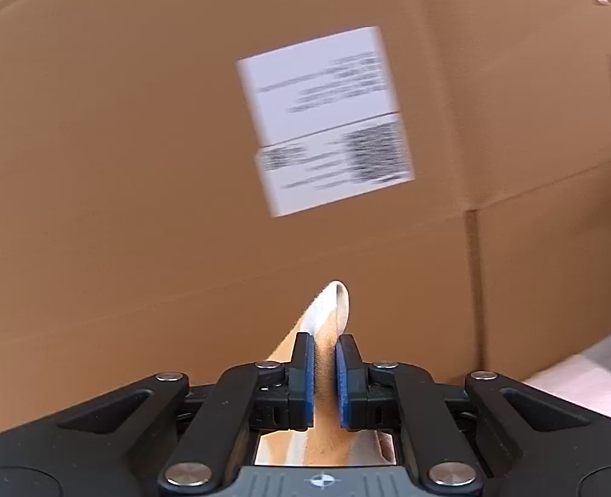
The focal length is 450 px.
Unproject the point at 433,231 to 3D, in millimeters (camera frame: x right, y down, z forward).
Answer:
(79, -10, 269)

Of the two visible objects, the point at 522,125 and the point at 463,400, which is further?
the point at 522,125

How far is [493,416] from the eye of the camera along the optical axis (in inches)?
2.88

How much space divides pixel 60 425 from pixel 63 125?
8.13 inches

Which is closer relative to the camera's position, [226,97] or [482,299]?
[226,97]

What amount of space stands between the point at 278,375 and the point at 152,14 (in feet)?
0.662

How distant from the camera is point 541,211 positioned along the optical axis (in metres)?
0.274

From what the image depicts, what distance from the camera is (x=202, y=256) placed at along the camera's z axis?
0.846 feet

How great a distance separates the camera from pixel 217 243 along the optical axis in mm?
256

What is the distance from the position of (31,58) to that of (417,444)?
266 mm

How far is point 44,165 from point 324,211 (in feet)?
0.552

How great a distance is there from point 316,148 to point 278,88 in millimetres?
39

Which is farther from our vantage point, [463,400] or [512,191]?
[512,191]

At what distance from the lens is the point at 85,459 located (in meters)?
0.058

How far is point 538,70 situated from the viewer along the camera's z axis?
0.237m

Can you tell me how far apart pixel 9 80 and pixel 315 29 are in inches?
7.11

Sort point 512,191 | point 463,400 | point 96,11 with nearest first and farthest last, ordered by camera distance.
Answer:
1. point 463,400
2. point 96,11
3. point 512,191

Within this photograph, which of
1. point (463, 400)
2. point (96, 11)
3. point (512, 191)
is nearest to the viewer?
point (463, 400)

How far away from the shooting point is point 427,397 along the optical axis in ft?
0.271

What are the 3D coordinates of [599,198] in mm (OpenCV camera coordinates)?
(215, -37, 277)

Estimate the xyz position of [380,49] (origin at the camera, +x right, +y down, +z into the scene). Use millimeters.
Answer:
(40, -108, 225)

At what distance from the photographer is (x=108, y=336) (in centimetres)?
27.1

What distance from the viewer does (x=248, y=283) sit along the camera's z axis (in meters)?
0.267
